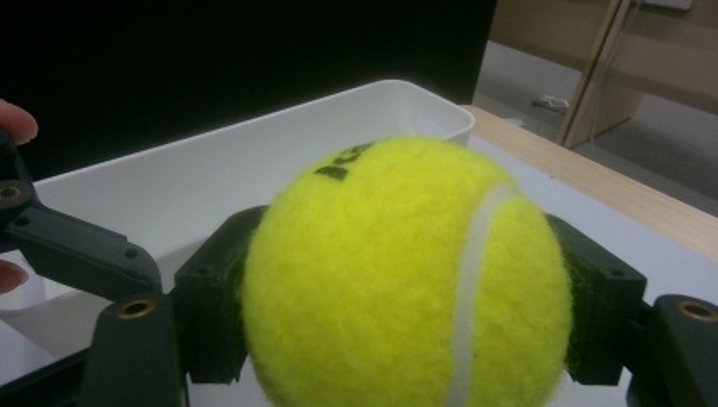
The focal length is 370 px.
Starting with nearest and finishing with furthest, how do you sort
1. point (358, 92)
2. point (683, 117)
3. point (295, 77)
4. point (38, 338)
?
1. point (38, 338)
2. point (358, 92)
3. point (295, 77)
4. point (683, 117)

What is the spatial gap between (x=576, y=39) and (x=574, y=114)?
290mm

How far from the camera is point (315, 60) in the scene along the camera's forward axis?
110.5 centimetres

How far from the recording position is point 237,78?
3.331 feet

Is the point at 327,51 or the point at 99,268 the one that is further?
the point at 327,51

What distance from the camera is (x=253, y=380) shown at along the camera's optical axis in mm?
214

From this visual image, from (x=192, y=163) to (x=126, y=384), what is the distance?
219 millimetres

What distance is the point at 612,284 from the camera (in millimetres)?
65

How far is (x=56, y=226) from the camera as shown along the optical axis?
96 millimetres

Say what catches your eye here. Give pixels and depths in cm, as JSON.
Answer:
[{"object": "yellow tennis ball", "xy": [405, 280], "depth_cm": 4.7}, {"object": "bin", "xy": [212, 185], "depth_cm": 25.7}]

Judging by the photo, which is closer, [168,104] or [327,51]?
[168,104]

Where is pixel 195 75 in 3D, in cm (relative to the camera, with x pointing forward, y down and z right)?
(95.1, -33.1, -42.2)

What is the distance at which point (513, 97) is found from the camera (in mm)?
2029

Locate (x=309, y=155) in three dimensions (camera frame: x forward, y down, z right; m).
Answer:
(0.293, -0.038, -0.039)

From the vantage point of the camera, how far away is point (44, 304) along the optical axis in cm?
14.3

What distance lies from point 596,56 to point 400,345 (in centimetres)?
172.5

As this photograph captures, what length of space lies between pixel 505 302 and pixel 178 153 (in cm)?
23.1

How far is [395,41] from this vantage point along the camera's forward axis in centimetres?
119.3
